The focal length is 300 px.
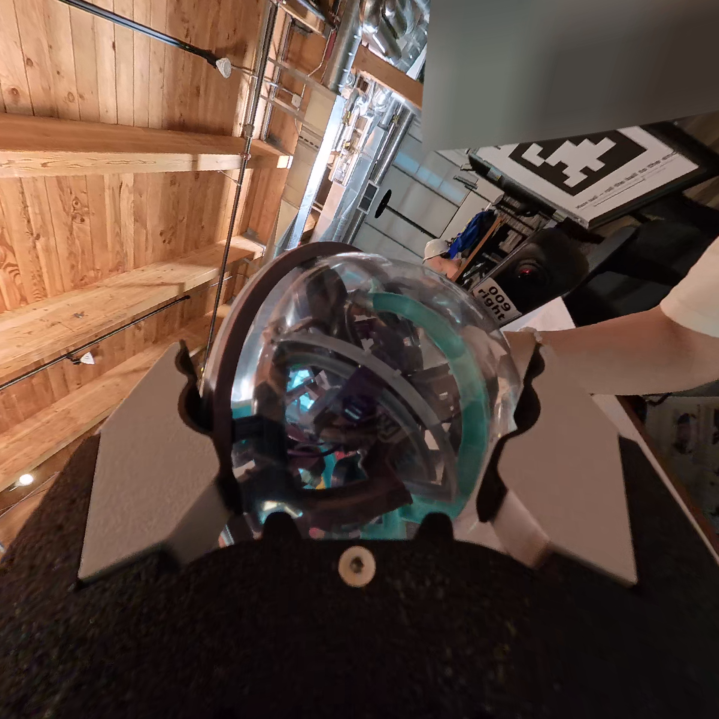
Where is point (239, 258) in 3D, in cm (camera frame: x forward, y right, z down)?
(394.1, -156.8, -131.4)

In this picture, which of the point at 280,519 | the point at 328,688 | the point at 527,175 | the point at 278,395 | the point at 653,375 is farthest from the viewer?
the point at 527,175

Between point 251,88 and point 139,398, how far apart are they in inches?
162.53

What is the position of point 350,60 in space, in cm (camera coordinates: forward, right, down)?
(284.8, -8.7, -282.6)

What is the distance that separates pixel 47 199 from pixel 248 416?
9.823ft

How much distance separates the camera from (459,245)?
2.71 m

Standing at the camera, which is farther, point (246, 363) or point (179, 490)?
point (246, 363)

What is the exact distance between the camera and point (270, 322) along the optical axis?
11.6 centimetres

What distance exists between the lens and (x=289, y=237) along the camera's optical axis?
12.499 ft

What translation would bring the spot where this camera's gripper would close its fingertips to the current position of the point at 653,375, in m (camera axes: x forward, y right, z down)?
(0.149, 0.294, 0.030)

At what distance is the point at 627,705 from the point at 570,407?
65 mm

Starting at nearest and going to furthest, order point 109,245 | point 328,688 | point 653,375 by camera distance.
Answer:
point 328,688, point 653,375, point 109,245

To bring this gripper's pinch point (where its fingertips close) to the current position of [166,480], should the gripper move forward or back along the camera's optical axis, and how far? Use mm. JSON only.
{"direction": "back", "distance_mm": 85}

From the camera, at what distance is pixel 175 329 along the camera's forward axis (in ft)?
13.83

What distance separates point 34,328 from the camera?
2.17m

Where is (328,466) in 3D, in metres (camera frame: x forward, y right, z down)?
(0.109, -0.011, 0.038)

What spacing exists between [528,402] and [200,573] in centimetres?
9.2

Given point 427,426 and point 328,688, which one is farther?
point 427,426

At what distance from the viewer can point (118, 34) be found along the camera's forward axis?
1.87 metres

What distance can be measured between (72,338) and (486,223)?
11.424 ft

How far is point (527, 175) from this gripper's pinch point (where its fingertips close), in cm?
65.3

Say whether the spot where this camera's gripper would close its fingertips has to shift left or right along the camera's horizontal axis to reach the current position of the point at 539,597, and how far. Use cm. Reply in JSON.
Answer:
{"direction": "right", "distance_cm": 2.8}

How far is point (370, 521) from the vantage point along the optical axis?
109 mm

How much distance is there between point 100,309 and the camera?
2.53m

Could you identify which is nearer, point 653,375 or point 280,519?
point 280,519

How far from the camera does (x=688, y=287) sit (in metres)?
0.29

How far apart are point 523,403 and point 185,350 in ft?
0.39
